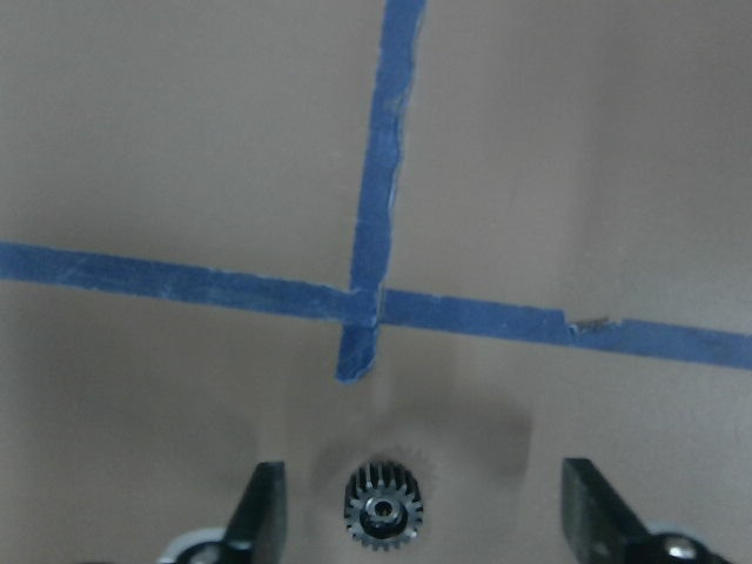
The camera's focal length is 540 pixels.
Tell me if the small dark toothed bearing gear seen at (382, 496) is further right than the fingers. no
